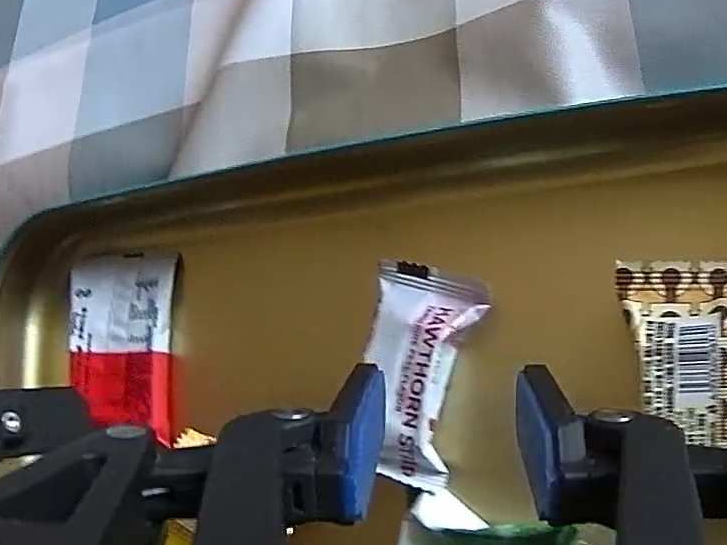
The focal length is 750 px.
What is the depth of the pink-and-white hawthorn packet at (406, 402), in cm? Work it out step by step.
Real size ≈ 6.2 cm
Opposite edges: (388, 478), (438, 271)
Size in the image = √((438 − 388)² + (478 − 271)²) = 213 px
Distance from the camera = focal length × real size ÷ size in the image = 750 × 6.2 ÷ 213 = 21.8 cm
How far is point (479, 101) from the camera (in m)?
0.24
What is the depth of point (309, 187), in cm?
23.4
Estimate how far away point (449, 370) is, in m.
0.21
